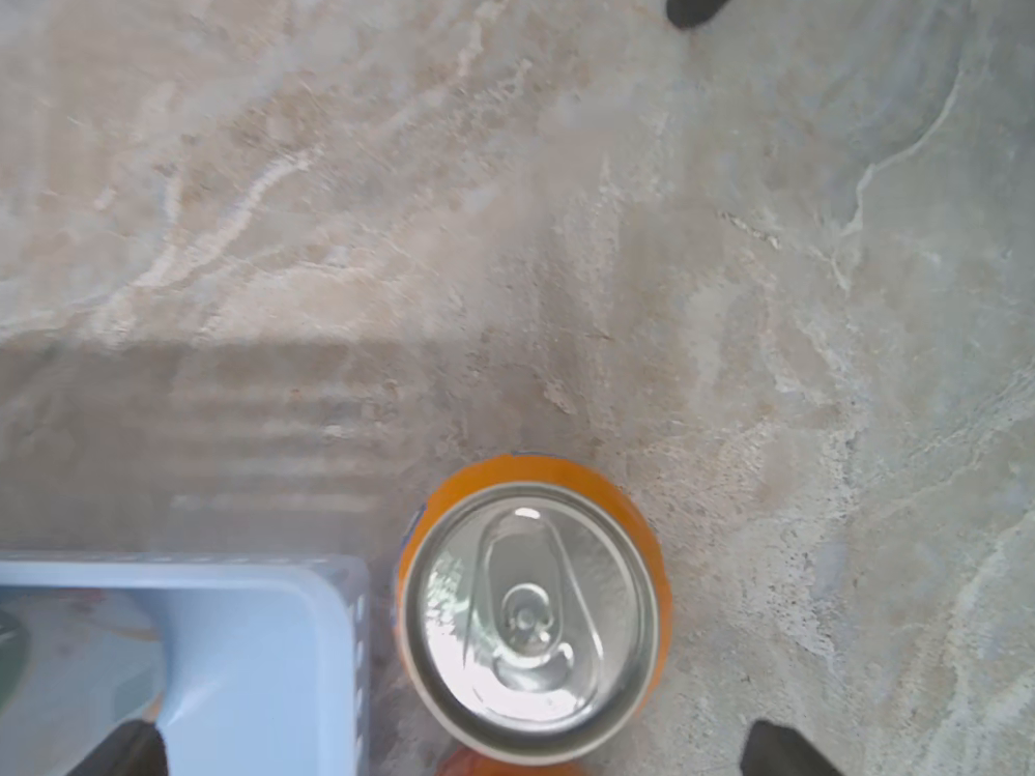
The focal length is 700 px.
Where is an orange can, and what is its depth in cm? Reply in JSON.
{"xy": [533, 598], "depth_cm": 14.9}
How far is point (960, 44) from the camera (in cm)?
25.8
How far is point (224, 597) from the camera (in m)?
0.274
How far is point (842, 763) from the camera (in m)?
0.241
